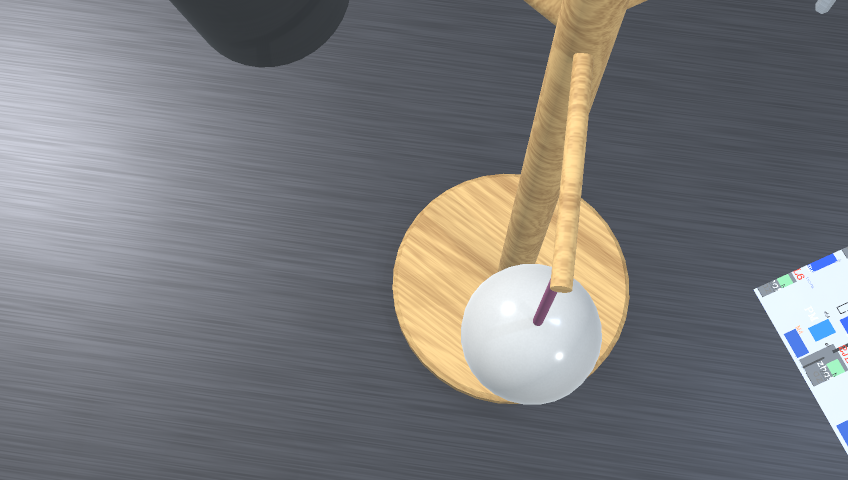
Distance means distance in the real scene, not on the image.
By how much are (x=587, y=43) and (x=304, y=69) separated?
39.7cm

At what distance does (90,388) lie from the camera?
62.2cm

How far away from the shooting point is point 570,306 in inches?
15.09

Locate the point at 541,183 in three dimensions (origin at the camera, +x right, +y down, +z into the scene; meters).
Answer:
(0.052, -0.025, 0.440)

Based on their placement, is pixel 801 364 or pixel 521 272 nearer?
pixel 521 272

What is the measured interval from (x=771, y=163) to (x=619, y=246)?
0.408 ft

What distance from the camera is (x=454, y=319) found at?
0.621 metres

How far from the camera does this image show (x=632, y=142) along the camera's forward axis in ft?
2.208

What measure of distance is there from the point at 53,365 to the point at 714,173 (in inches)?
17.51

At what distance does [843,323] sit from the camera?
63.4cm

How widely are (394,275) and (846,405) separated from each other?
0.955ft

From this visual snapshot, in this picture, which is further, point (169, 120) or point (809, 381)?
point (169, 120)

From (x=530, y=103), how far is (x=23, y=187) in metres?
0.344

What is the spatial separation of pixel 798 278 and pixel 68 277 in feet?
1.541

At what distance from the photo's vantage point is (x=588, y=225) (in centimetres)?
64.0

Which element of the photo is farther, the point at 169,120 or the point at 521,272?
the point at 169,120

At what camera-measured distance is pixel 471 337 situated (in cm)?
39.2

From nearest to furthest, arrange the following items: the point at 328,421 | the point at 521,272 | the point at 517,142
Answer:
the point at 521,272 < the point at 328,421 < the point at 517,142

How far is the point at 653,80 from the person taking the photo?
2.255ft

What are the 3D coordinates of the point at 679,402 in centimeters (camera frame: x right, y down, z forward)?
(15.8, 10.1, 61.9)

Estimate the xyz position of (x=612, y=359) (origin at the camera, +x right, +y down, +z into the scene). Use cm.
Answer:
(11.8, 7.5, 62.7)

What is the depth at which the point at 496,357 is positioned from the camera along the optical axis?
1.256ft

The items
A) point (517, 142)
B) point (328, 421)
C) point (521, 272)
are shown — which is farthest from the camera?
point (517, 142)
